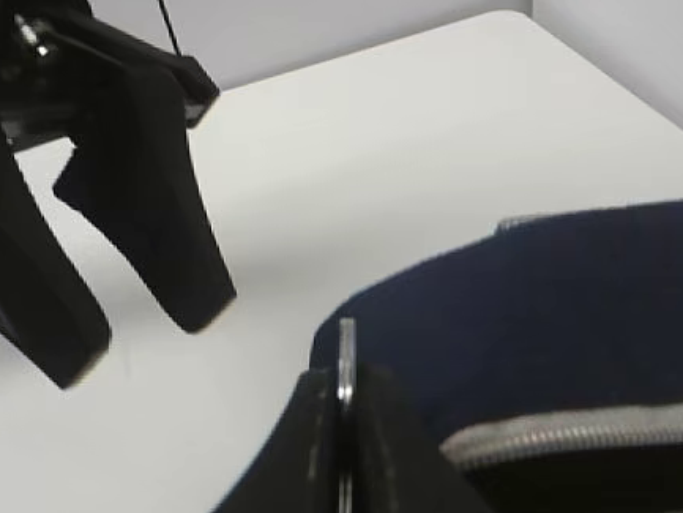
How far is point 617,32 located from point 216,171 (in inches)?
14.50

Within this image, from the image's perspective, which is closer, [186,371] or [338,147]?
[186,371]

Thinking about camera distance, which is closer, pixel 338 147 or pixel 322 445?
pixel 322 445

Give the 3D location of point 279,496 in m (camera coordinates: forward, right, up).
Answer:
(0.081, -0.006, -0.025)

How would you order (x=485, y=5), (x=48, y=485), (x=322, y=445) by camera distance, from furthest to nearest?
(x=485, y=5)
(x=48, y=485)
(x=322, y=445)

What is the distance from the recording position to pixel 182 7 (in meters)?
0.72

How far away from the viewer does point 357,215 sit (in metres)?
0.60

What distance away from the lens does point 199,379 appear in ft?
1.65

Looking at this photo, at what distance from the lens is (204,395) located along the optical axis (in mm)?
490

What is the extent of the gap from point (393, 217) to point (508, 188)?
91 mm

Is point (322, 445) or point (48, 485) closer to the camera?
point (322, 445)

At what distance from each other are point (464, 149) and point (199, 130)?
0.845ft

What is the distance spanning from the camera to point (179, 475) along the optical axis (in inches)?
17.57

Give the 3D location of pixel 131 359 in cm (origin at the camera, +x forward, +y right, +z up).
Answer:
(52.7, -14.2, -6.9)

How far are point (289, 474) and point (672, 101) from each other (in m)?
0.61

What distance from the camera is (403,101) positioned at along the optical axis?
710 mm

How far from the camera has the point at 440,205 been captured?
59.1 cm

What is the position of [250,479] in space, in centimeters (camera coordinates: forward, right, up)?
(8.5, -1.0, -2.4)

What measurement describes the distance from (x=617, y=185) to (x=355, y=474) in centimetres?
52.0

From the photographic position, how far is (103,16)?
70.9 cm

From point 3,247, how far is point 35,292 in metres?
0.01

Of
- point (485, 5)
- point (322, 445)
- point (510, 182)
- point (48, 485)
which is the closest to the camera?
point (322, 445)

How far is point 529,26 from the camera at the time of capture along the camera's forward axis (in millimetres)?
774
